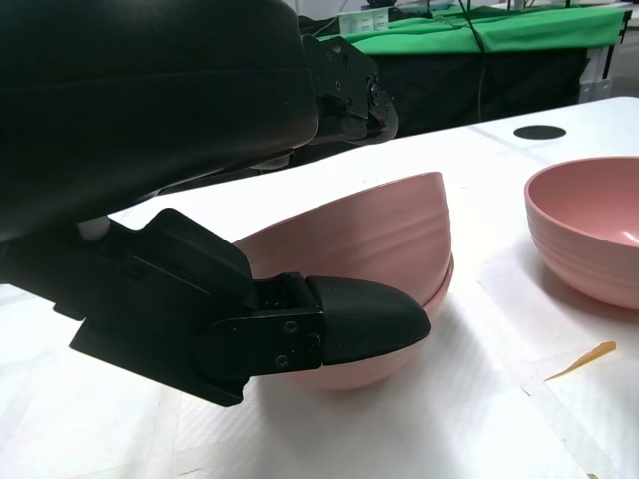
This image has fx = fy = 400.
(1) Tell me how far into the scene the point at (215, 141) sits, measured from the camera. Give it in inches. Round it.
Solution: Somewhere near 3 inches.
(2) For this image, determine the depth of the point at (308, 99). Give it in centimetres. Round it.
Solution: Roughly 9 centimetres from the viewpoint.
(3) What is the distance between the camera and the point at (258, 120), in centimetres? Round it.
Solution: Approximately 8 centimetres.
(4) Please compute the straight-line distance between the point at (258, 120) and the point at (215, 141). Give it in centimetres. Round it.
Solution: That's roughly 1 centimetre.
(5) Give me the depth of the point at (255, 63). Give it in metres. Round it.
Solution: Somewhere near 0.07 metres.
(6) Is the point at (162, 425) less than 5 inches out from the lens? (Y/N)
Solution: N
